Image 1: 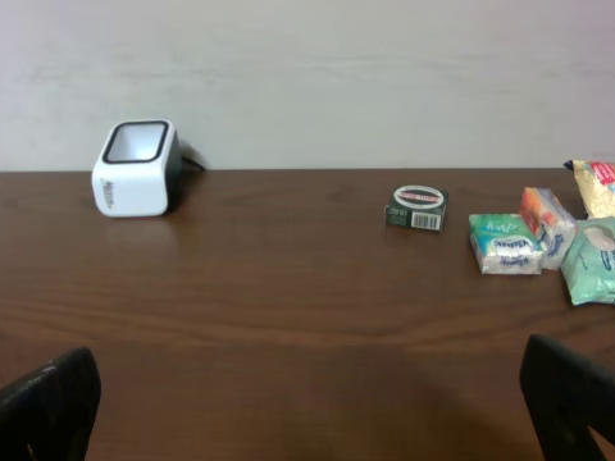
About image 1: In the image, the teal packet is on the right.
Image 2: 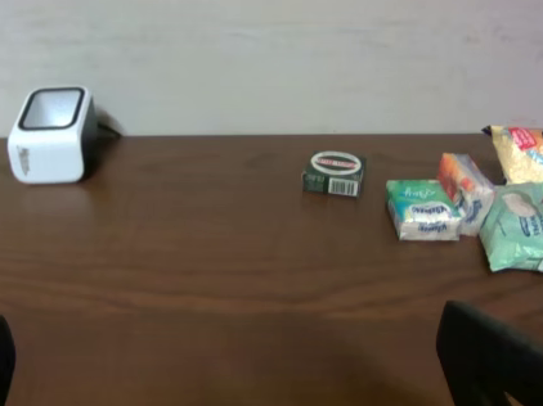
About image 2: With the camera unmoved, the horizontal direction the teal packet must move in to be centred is left.
